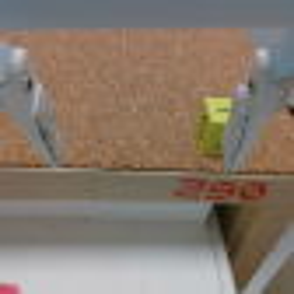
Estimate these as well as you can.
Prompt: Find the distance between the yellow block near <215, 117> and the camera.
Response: 287 mm

